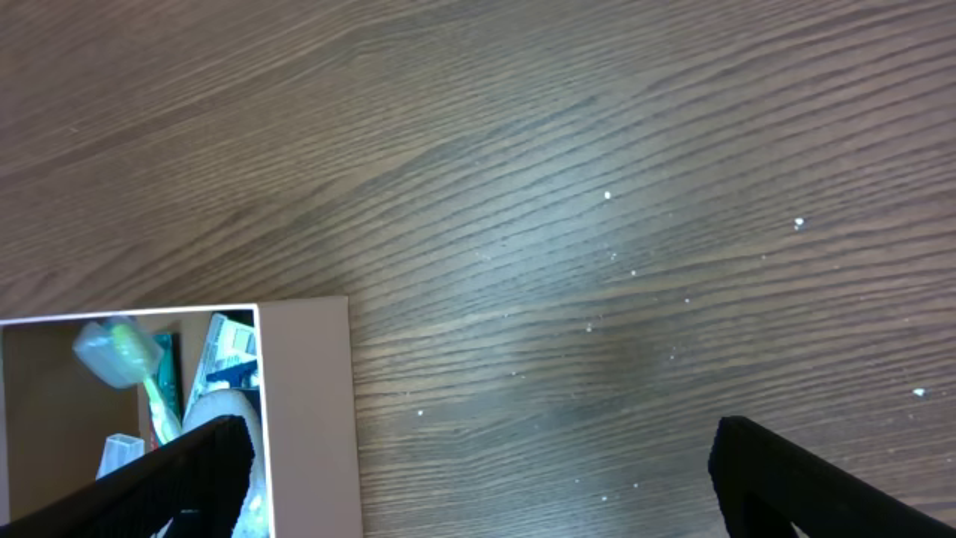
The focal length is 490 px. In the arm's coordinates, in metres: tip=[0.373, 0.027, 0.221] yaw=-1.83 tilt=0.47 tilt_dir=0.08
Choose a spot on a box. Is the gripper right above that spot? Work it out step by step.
Box: at (64, 410)
Going straight down, the gripper lands at: (532, 326)
Error right in the image ~ -0.333 m
Error up in the image ~ -0.068 m
Image right, in the arm's axes = (cos(yaw), sin(yaw)) = (cos(-1.83), sin(-1.83)) = (-0.256, -0.967)
Image up, in the arm's axes = (-sin(yaw), cos(yaw)) = (0.967, -0.256)
Move = error right * image right + error up * image up = -0.333 * (-0.256, -0.967) + (-0.068) * (0.967, -0.256) = (0.019, 0.339) m
New position = tip + move = (0.373, 0.027) + (0.019, 0.339) = (0.392, 0.366) m
Length of the move = sqrt(0.019**2 + 0.339**2) = 0.340 m
Lined up (within 0.02 m)? 0.340 >= 0.02, so no
